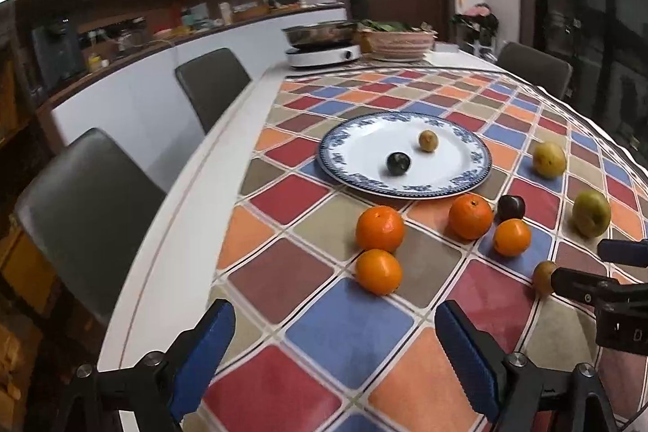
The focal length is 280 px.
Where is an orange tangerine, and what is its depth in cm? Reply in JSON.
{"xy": [378, 272], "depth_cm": 18.7}
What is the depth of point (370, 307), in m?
0.19
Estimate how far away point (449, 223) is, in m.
0.24
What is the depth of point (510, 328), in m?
0.16
